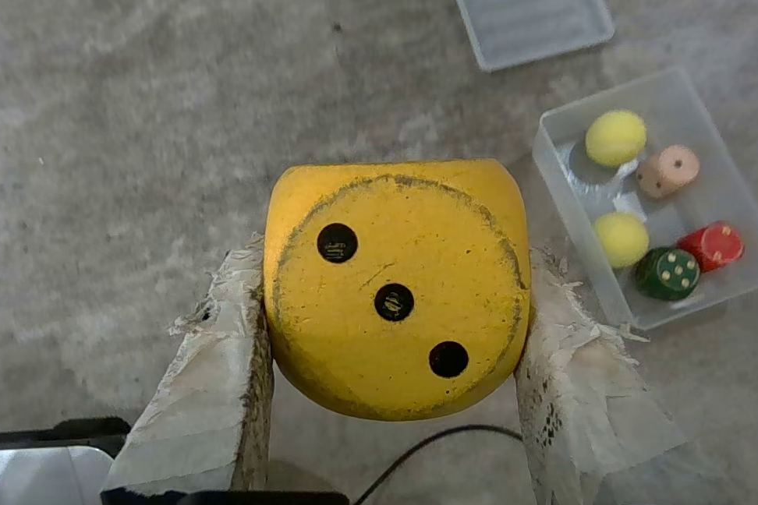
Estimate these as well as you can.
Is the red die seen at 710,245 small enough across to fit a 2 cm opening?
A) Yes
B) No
B)
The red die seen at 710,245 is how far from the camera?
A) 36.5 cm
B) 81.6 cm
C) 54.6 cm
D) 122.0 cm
C)
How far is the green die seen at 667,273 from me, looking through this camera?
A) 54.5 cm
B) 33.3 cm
A)
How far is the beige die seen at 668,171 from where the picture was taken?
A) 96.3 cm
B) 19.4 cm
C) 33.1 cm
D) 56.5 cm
D)
